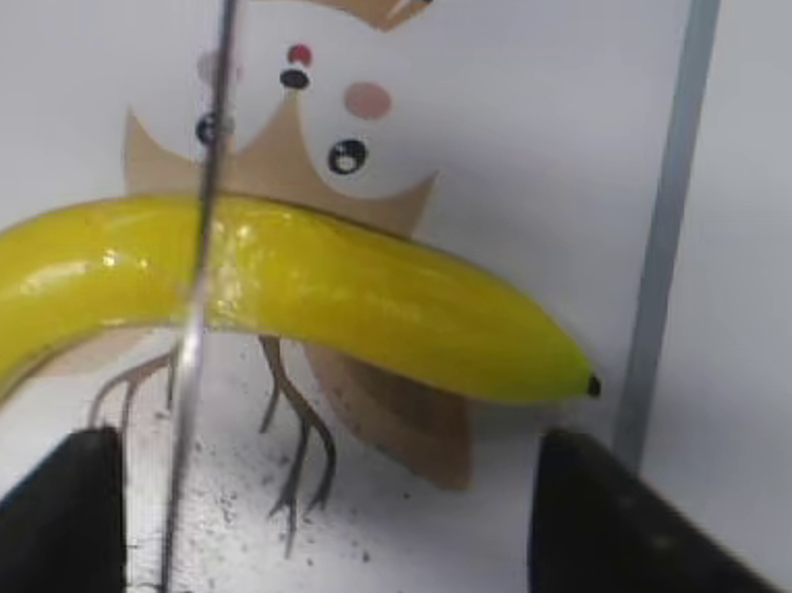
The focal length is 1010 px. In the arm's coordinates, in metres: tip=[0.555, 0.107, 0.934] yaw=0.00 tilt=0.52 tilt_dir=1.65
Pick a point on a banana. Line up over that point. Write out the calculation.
Banana: pixel (365, 299)
Where the gripper would land: (342, 448)
Gap right in the image ≈ 0.006 m
Gap up in the image ≈ 0.038 m
Image right, in the arm's axes = (cos(yaw), sin(yaw)) = (cos(0.00), sin(0.00)) = (1.000, 0.000)
Image up, in the arm's axes = (-sin(yaw), cos(yaw)) = (0.000, 1.000)
Move = gap right * image right + gap up * image up = 0.006 * (1.000, 0.000) + 0.038 * (0.000, 1.000) = (0.006, 0.038) m
Goal = tip + move = (0.555, 0.107) + (0.006, 0.038) = (0.561, 0.145) m
Distance to move = sqrt(0.006^2 + 0.038^2) = 0.038 m
Lined up already (within 0.02 m)? 0.038 >= 0.02, so no
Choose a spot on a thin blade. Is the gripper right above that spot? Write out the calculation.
Thin blade: pixel (183, 394)
Where the gripper would land: (342, 448)
Gap right in the image ≈ -0.043 m
Gap up in the image ≈ 0.014 m
Image right, in the arm's axes = (cos(yaw), sin(yaw)) = (cos(0.00), sin(0.00)) = (1.000, 0.000)
Image up, in the arm's axes = (-sin(yaw), cos(yaw)) = (0.000, 1.000)
Move = gap right * image right + gap up * image up = -0.043 * (1.000, 0.000) + 0.014 * (0.000, 1.000) = (-0.043, 0.014) m
Goal = tip + move = (0.555, 0.107) + (-0.043, 0.014) = (0.512, 0.121) m
Distance to move = sqrt((-0.043)^2 + 0.014^2) = 0.045 m
Lined up (within 0.02 m)? 0.045 >= 0.02, so no
